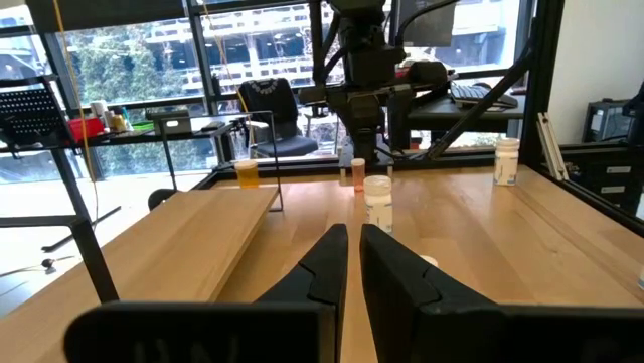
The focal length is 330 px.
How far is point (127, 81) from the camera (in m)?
3.331
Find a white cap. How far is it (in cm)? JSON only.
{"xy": [380, 191], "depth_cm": 42.7}
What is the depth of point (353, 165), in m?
0.652
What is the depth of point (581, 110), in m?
2.886
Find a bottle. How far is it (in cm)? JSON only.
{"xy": [506, 161], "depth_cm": 60.6}
